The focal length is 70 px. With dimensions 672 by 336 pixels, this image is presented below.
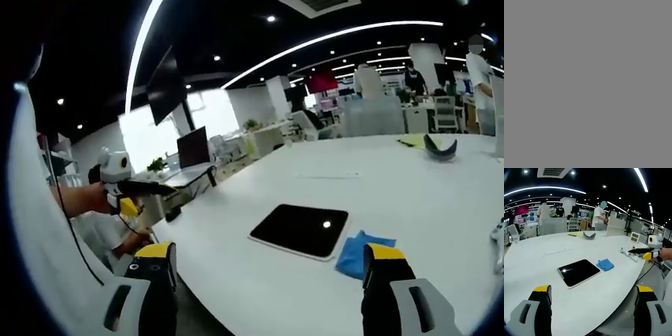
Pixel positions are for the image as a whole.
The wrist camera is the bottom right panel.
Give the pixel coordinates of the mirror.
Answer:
(579, 271)

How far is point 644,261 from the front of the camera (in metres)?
0.64

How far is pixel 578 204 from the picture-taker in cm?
531.1

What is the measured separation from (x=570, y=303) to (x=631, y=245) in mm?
1240

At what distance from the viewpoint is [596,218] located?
1656 mm

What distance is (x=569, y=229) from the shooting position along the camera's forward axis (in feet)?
10.08

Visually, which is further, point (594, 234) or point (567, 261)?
point (594, 234)

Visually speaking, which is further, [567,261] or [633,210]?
[633,210]

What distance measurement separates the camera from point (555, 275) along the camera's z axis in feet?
1.24

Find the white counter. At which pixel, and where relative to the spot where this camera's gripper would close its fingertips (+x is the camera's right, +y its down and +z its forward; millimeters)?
[537,269], offset (-321, 54, 257)

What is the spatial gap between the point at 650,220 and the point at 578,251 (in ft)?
22.01

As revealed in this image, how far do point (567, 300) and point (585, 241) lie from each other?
732mm

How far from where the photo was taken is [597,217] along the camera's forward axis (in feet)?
5.41

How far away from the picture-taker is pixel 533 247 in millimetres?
621

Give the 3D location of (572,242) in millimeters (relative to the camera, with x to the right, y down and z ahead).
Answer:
(-186, -116, 848)

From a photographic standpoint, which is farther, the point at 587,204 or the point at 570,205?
the point at 587,204

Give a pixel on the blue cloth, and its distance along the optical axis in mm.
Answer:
(605, 264), 504 mm

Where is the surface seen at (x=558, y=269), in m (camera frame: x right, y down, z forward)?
(-0.178, 0.104, 0.411)

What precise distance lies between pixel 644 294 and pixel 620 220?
162.6cm

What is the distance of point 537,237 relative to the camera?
0.89 metres
